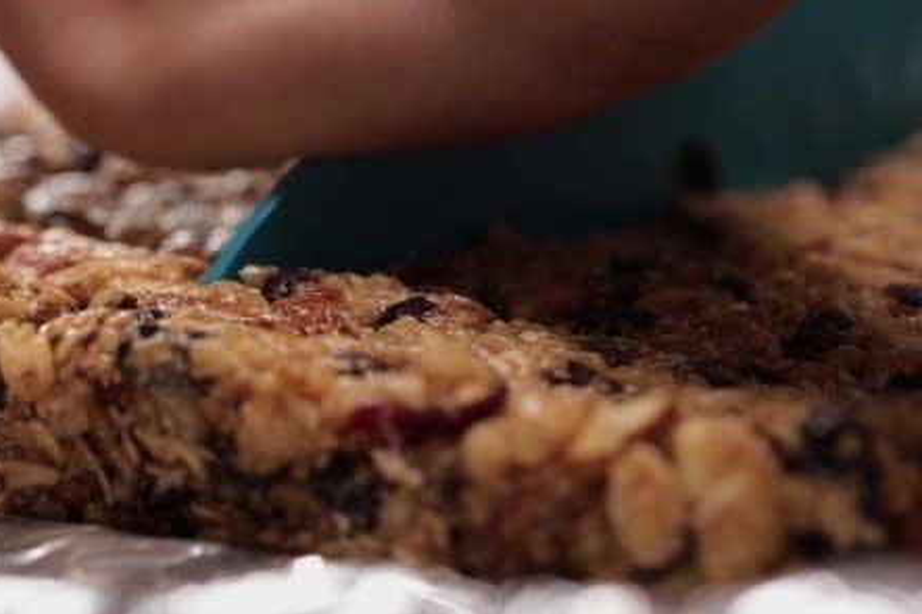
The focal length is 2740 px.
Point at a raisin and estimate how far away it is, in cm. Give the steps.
Pixel: (420, 420)
Endpoints: (343, 429), (503, 408)
Size in pixels = √((503 - 343)² + (429 - 408)²) = 161 px
True size ≈ 1.3 cm
Depth = focal length · true size / size in pixels = 2740 · 1.3 / 161 = 22.1 cm
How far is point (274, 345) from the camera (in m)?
0.229
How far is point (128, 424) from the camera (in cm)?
23.2
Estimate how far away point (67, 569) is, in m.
0.227
